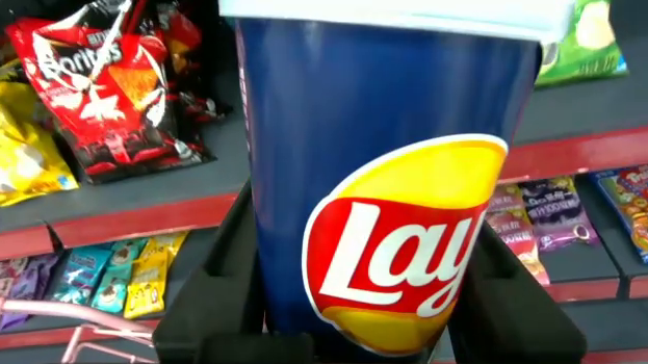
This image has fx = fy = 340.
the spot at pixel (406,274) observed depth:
2.8 inches.
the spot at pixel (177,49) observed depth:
18.4 inches.
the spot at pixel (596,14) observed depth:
13.4 inches.
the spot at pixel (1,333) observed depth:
33.2 inches.
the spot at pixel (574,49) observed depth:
13.6 inches.
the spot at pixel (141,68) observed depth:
16.1 inches.
